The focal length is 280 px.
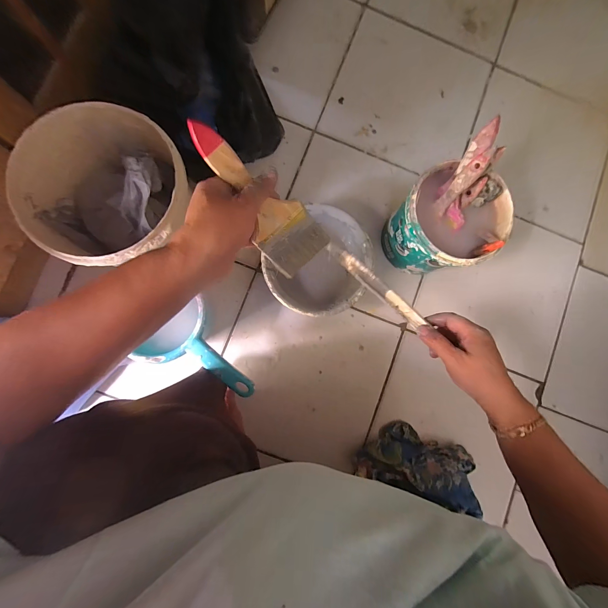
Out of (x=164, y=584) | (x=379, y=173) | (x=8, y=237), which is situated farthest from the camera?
(x=379, y=173)

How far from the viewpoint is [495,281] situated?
568 mm

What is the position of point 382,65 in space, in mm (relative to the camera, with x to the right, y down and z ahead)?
(166, -504, 584)

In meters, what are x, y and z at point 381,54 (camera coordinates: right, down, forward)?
(0.165, -0.529, 0.586)

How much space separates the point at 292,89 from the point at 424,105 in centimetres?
27.9

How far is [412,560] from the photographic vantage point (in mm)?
173

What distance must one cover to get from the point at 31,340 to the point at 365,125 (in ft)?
2.087

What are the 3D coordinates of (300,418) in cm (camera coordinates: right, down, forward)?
(-0.7, 21.5, 51.6)

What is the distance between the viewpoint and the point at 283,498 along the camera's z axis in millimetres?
191

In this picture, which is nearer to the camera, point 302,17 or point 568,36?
point 302,17

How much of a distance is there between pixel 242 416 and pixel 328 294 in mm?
280

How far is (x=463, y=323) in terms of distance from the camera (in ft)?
1.122

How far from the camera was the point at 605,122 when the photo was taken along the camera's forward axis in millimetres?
615

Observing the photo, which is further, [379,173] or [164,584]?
[379,173]

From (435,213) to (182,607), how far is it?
0.498 meters

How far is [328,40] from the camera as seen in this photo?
0.579m

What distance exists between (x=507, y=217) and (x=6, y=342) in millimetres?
586

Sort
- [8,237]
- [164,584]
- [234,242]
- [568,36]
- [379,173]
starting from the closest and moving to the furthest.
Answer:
[164,584], [234,242], [8,237], [379,173], [568,36]

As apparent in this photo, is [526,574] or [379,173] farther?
[379,173]

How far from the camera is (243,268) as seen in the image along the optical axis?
543 millimetres

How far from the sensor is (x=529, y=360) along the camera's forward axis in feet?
1.871

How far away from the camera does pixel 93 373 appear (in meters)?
0.219

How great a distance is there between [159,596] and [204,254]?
0.646 ft
